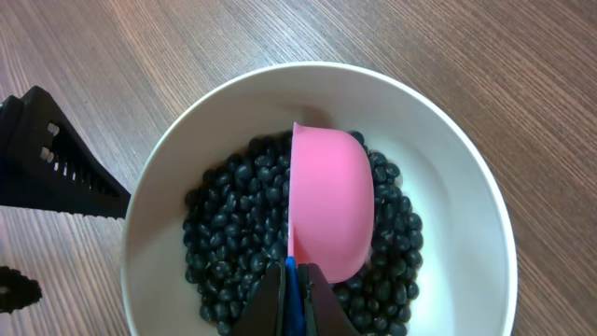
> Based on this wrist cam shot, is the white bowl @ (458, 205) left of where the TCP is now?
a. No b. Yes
a.
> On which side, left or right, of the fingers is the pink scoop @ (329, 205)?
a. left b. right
b.
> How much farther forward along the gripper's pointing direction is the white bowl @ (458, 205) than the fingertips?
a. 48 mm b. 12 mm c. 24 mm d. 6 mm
a.
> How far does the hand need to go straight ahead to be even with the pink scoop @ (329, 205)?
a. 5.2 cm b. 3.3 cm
b.
